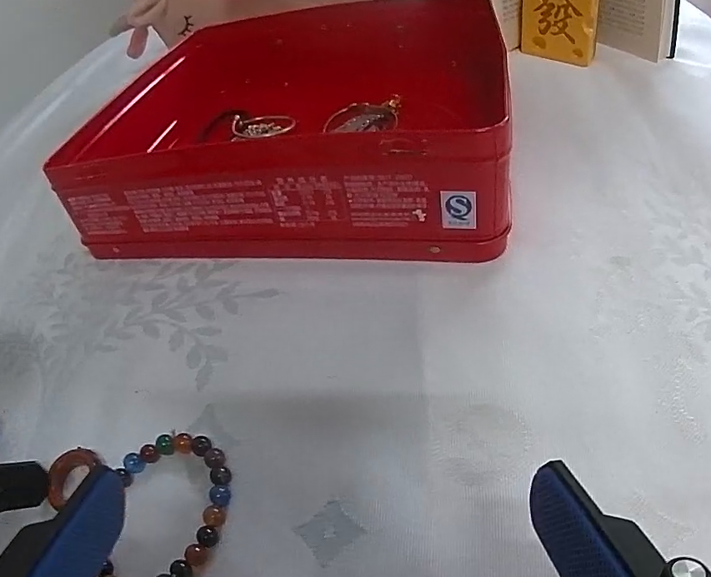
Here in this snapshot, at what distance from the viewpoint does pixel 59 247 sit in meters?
0.31

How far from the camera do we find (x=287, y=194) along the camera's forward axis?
0.23m

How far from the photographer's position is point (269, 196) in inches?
8.98

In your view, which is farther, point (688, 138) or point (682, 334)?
point (688, 138)

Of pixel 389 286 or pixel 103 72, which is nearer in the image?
pixel 389 286

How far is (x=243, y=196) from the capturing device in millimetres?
231

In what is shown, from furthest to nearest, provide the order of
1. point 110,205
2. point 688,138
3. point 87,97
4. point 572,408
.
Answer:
point 87,97
point 688,138
point 110,205
point 572,408

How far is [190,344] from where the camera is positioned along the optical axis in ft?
0.73

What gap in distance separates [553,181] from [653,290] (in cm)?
9.1

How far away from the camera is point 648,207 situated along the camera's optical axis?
0.792 feet

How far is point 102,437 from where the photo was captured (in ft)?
0.64

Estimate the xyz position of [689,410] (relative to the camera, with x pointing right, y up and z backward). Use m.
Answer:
(0.127, -0.044, -0.160)

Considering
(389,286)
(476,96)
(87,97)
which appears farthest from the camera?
(87,97)

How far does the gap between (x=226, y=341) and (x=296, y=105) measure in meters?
0.24

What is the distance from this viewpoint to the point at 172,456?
0.18 m

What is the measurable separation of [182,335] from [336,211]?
0.298 ft

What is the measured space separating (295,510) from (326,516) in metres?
0.01

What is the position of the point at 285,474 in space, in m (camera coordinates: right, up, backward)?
(-0.025, -0.066, -0.173)

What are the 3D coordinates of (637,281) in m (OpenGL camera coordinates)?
(0.128, 0.005, -0.208)

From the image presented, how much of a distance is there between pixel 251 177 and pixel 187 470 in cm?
12.8

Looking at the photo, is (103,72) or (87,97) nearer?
(87,97)

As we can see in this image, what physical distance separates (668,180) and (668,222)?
0.04 meters

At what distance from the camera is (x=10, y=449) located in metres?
0.20
